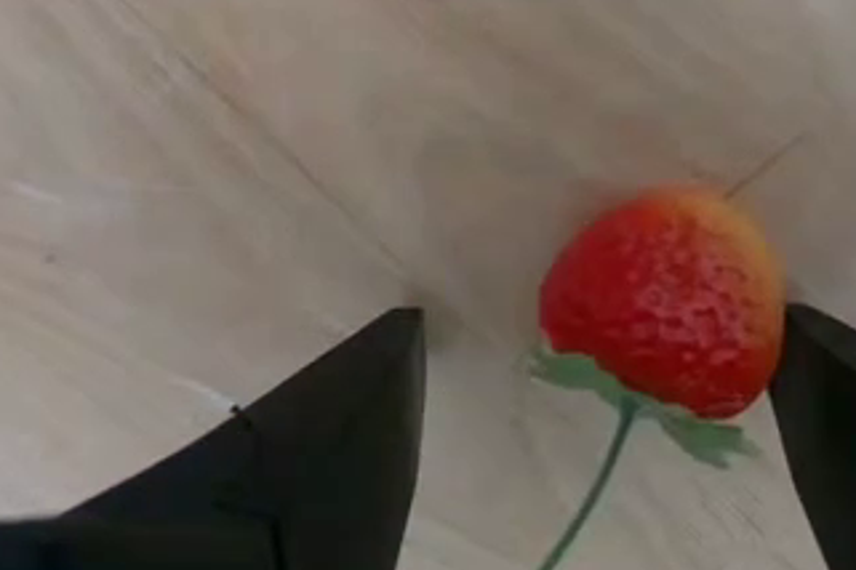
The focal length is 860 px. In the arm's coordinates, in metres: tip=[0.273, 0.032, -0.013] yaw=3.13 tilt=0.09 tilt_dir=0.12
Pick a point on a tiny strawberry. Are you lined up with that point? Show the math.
Tiny strawberry: pixel (662, 296)
Where the gripper would land: (595, 339)
Error right in the picture ≈ 0.007 m
Error up in the picture ≈ 0.014 m
Picture right, in the arm's axes = (cos(yaw), sin(yaw)) = (cos(3.13), sin(3.13)) = (-1.000, 0.012)
Picture up, in the arm's axes = (-sin(yaw), cos(yaw)) = (-0.012, -1.000)
Move = error right × picture right + error up × picture up = 0.007 × (-1.000, 0.012) + 0.014 × (-0.012, -1.000) = (-0.007, -0.014) m
Goal = tip + move = (0.273, 0.032) + (-0.007, -0.014) = (0.266, 0.018) m
Length of the move = √((-0.007)² + (-0.014)²) = 0.016 m
Lined up (within 0.02 m)? 0.016 < 0.02, so yes
